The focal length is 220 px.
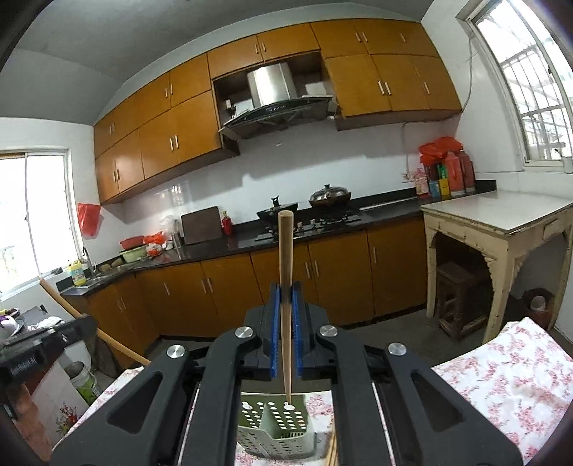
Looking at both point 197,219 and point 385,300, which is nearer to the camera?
point 385,300

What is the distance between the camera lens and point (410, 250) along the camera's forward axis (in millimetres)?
1283

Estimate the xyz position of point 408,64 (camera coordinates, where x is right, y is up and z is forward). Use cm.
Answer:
(98.0, 135.6, 118.4)

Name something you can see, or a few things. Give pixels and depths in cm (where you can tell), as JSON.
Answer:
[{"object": "single wooden chopstick", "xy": [285, 265], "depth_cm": 10.7}, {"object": "bucket", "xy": [84, 384]}, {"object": "white-topped wooden side table", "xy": [501, 215]}, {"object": "green perforated utensil holder", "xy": [276, 430]}, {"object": "stool", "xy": [458, 301], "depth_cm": 86.1}]

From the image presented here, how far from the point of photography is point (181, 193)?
2.017 metres

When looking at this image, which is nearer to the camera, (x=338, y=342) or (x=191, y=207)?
(x=338, y=342)

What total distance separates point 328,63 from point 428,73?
0.857m

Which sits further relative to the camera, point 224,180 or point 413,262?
point 224,180

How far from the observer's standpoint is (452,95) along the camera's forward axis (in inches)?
46.14

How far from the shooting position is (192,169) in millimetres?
1891

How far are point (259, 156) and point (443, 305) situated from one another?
1837 mm

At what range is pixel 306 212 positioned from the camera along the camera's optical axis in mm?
1806

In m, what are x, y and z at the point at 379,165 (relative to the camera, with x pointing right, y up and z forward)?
(0.807, 0.582, 1.732)

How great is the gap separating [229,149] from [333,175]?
35.02 inches

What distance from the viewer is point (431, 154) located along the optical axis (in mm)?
1492

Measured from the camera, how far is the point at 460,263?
101.7 cm

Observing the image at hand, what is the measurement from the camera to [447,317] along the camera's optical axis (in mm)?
1072

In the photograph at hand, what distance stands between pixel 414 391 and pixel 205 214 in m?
2.089
